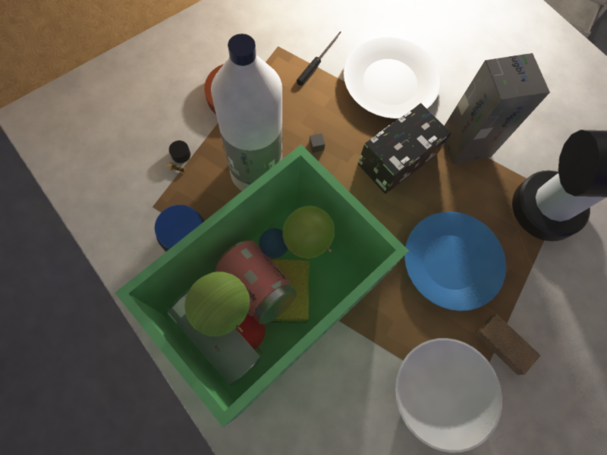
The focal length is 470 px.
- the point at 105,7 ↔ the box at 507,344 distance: 33.4 inches
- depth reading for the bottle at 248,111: 21.9 inches
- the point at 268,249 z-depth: 25.3 inches
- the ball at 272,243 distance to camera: 25.2 inches
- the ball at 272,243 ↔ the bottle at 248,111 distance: 7.2 inches
